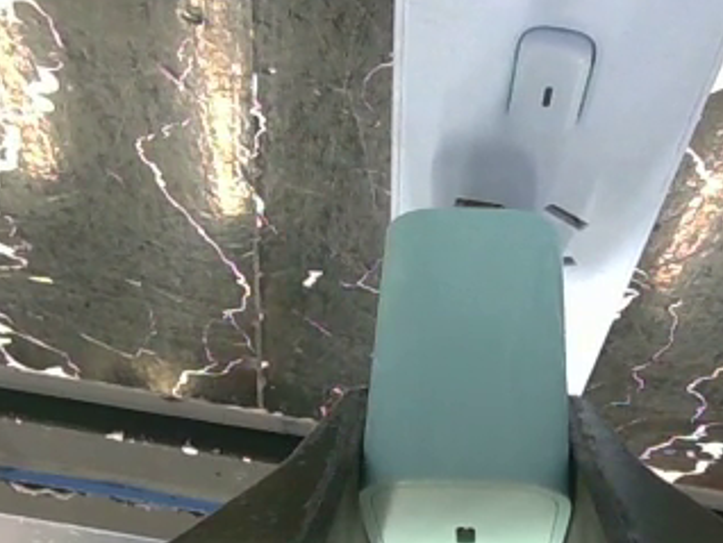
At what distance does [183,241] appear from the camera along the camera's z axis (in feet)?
0.74

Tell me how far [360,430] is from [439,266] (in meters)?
0.03

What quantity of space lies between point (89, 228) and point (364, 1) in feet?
0.35

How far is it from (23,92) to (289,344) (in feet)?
0.34

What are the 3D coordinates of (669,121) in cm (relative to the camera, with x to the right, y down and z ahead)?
(4.3, -2.1, 12.1)

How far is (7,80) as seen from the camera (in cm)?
18.6

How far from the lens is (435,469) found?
11.4cm

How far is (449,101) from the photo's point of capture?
0.13m

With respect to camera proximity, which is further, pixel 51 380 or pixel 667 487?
pixel 51 380

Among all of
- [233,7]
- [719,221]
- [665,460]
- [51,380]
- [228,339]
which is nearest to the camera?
[233,7]

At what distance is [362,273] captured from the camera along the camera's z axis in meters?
0.22

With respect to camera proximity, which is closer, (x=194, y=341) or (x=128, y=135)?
(x=128, y=135)

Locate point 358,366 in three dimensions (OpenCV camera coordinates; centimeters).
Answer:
(-0.1, 2.8, 26.5)

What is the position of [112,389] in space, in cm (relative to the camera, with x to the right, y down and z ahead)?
(-8.2, 3.9, 30.8)

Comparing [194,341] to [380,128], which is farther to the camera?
[194,341]

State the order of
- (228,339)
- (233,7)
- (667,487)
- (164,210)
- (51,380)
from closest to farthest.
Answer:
(667,487)
(233,7)
(164,210)
(228,339)
(51,380)

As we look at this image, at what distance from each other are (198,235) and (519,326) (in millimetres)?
116

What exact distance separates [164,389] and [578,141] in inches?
8.10

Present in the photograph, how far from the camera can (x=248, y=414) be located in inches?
12.13

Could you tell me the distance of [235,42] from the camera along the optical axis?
0.540ft

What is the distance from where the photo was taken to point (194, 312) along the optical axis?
253mm

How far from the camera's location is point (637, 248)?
14.6 centimetres

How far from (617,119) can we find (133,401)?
23.4cm
